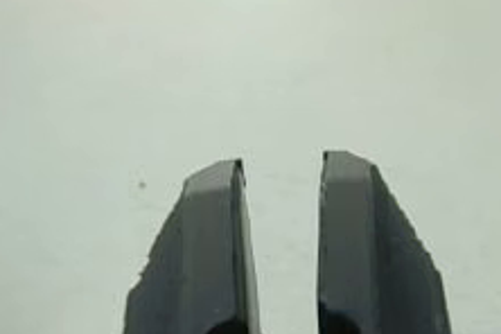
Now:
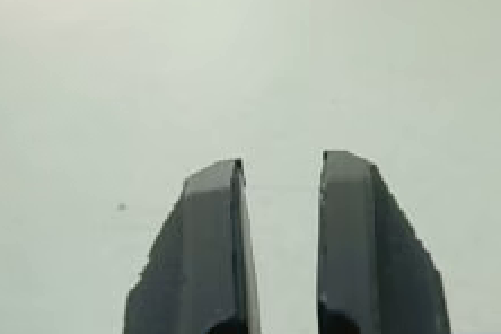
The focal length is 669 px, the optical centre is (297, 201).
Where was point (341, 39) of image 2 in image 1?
[377, 26]
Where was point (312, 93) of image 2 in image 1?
[341, 82]
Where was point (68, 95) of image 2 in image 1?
[102, 64]
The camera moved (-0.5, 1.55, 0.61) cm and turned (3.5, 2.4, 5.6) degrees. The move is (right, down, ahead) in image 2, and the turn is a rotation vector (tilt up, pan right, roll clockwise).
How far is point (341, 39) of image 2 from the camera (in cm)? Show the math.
In image 1: (377, 26)
Lens distortion: small
With the camera's turn undone = (377, 26) rotated by (-3.5, -2.4, -5.6) degrees = (333, 64)
Parallax in y = 64 - 39 = 25 px
Pixels from centre = 64 - 201 = -137 px
Depth = (focal length * move down - pixels from centre * move ahead) / parallax = (669 * 1.55 - (-137) * 0.61) / 25 = (1036.95 - (-83.57)) / 25 = 1120.52 / 25 = 44.8 cm
